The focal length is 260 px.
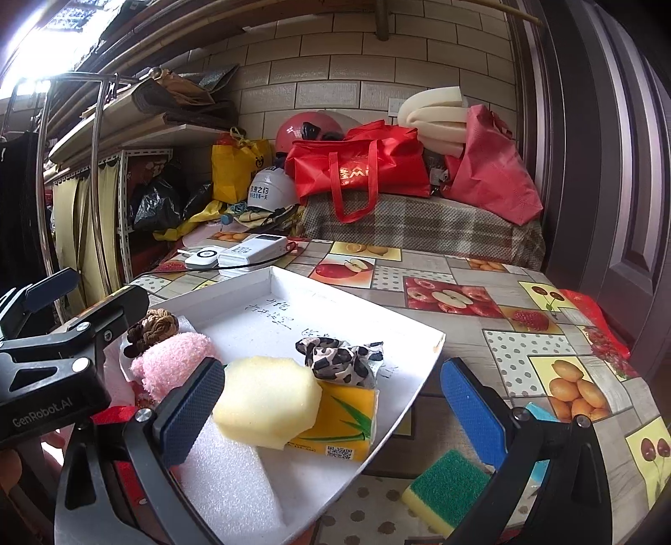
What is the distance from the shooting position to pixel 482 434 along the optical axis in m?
0.067

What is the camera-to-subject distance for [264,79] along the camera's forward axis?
0.861 metres

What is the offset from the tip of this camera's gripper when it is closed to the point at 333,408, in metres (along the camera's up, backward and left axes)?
(-0.044, -0.026, 0.000)

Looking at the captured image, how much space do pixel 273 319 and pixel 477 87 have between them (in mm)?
1151

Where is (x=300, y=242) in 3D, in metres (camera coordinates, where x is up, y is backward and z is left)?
(0.098, -0.603, 0.076)

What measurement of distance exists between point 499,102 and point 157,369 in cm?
128.0

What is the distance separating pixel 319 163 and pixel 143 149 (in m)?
0.785

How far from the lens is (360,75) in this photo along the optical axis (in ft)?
2.609

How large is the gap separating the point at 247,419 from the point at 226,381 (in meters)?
0.033

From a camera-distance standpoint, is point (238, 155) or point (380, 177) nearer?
point (380, 177)

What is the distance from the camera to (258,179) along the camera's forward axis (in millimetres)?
829

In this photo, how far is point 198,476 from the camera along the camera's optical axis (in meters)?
0.105

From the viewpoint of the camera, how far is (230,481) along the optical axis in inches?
4.13

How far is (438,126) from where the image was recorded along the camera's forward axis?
24.29 inches

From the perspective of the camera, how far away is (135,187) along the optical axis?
0.782 m

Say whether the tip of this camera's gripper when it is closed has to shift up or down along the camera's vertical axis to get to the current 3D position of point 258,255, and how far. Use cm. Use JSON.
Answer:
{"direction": "up", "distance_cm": 8.5}

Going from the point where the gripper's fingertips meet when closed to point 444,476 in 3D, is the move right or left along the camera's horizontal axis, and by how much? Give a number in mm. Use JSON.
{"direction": "right", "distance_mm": 63}

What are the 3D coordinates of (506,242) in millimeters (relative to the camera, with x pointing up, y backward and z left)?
(111, -578, -471)

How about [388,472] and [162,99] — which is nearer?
[388,472]

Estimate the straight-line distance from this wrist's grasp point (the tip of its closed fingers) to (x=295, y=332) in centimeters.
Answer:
15.8

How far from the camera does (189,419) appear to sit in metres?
0.072

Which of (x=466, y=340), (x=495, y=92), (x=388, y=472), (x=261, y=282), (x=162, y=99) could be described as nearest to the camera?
(x=388, y=472)

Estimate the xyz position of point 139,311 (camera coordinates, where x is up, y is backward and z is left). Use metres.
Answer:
(-0.014, -0.103, 0.097)

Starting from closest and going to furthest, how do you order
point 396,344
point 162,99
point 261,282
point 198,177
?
point 396,344, point 261,282, point 162,99, point 198,177

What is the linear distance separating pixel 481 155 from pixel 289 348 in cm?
67.8

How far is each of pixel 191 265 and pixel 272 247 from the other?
157mm

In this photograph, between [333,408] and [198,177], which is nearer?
[333,408]
